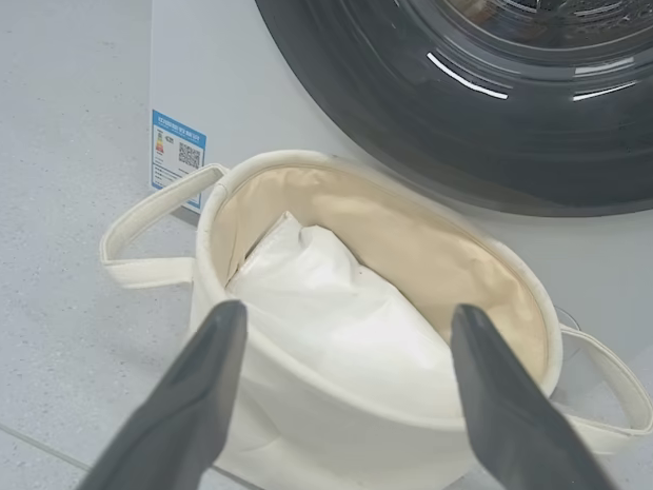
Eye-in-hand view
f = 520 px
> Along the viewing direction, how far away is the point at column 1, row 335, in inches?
20.9 in.
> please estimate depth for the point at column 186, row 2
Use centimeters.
48.7 cm.
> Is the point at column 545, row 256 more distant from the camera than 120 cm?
No.
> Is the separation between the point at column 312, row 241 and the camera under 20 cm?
No.
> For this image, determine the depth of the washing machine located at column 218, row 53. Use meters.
0.508 m.
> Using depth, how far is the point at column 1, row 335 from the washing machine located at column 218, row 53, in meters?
0.353 m.
